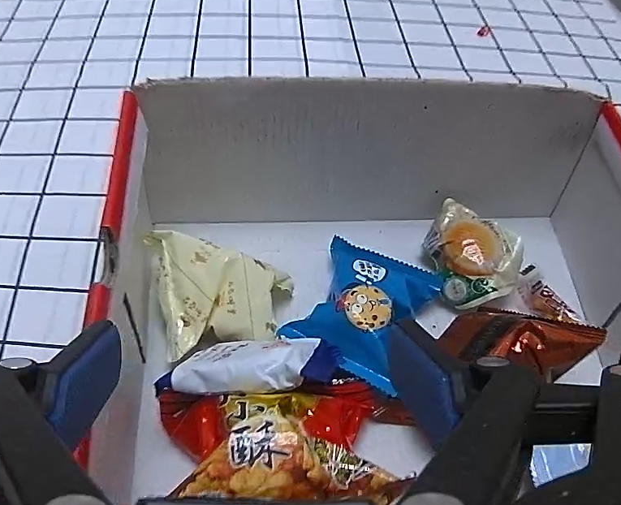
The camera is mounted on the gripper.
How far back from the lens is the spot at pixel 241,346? I'd say 27.4 centimeters.
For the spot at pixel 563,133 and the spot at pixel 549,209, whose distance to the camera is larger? That's the spot at pixel 549,209.
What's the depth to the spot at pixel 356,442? That's 30.3 centimeters.
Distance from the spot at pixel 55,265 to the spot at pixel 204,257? Straight line: 10.7 centimeters.
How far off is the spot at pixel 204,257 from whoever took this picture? 31.4 centimeters or so.
